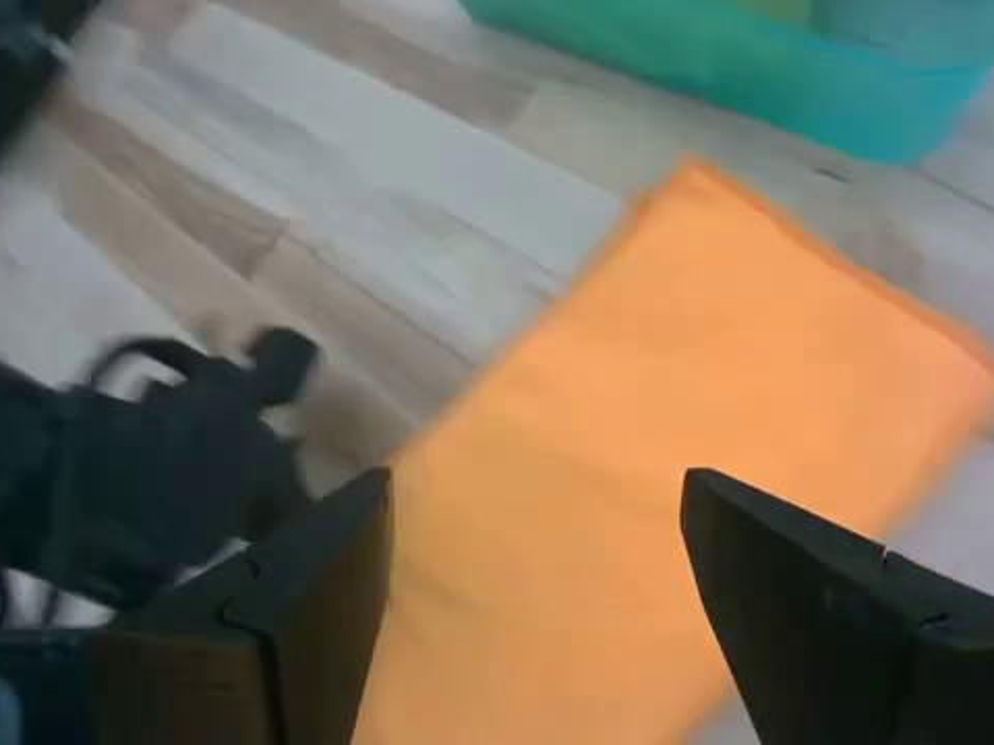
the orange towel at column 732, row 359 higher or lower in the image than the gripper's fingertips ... higher
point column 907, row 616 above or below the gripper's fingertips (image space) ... below
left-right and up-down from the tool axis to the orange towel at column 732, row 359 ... right: 8.9 cm and down: 2.7 cm
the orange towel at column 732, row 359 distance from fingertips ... 17.2 cm
